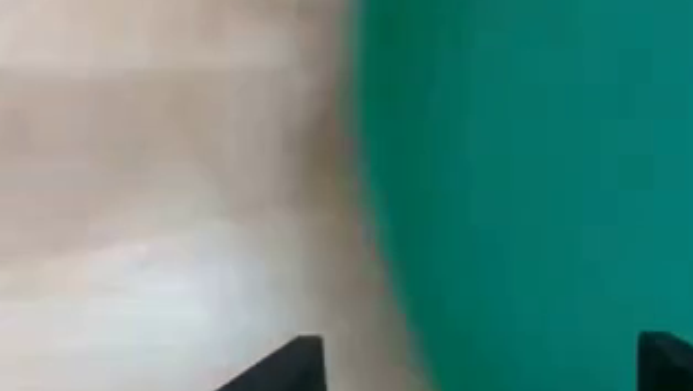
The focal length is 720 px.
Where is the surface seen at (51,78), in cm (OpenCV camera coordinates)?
(-6.4, -2.5, 16.4)

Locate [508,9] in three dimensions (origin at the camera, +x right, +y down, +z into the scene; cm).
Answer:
(4.0, -4.5, 17.3)

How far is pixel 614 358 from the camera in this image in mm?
153

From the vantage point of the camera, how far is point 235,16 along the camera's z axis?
0.581 ft

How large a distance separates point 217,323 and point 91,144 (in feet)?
0.157

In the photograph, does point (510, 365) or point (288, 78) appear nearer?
point (510, 365)

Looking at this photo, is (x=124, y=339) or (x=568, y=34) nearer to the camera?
(x=124, y=339)

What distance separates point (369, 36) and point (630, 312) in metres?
0.085

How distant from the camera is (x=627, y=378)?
15.3cm

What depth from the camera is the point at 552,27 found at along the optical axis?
174 mm

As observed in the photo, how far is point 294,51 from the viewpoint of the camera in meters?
0.175

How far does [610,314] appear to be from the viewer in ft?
0.513

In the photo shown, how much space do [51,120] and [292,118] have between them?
52mm

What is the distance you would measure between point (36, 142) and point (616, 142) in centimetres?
13.2

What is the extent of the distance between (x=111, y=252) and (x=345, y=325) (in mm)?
51

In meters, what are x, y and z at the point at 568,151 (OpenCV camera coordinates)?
(0.053, -0.010, 0.166)

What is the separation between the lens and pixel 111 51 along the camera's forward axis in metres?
0.169

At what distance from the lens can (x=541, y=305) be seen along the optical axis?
0.502 feet

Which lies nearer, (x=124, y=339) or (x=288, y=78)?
(x=124, y=339)

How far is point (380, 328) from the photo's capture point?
6.11 inches

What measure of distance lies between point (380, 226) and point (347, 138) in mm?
31
